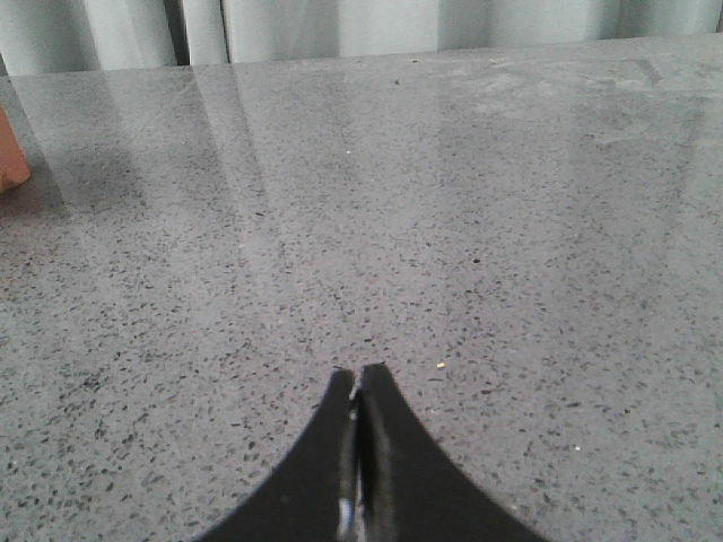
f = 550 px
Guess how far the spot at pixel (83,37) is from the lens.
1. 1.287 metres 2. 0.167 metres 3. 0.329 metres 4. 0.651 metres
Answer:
4
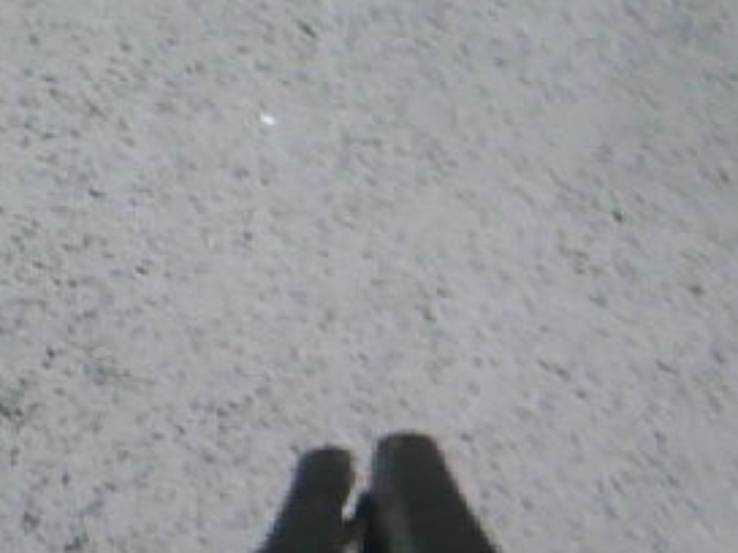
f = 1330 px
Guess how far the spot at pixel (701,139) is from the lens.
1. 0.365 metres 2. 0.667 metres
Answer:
1
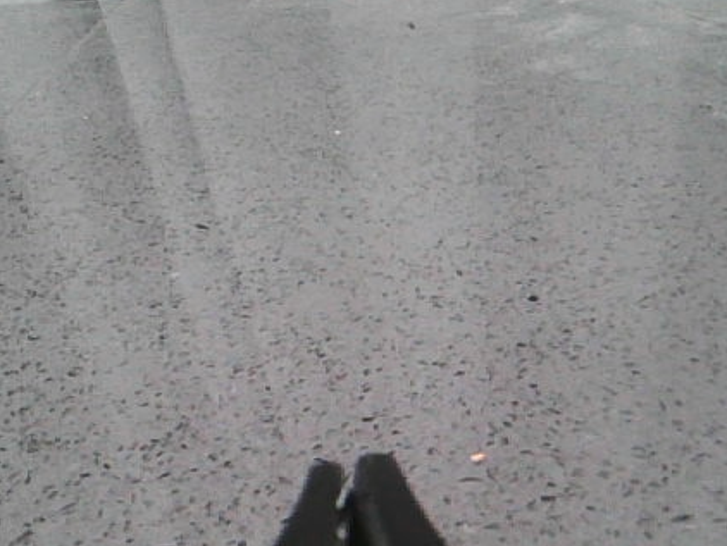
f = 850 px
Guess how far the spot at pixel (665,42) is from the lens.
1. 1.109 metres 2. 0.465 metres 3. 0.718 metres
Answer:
2
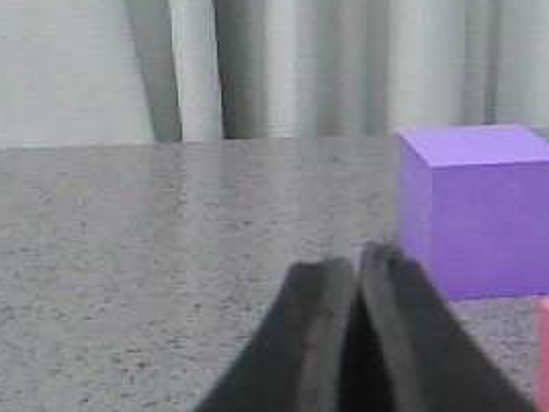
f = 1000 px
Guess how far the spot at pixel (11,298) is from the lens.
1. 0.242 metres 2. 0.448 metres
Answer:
2
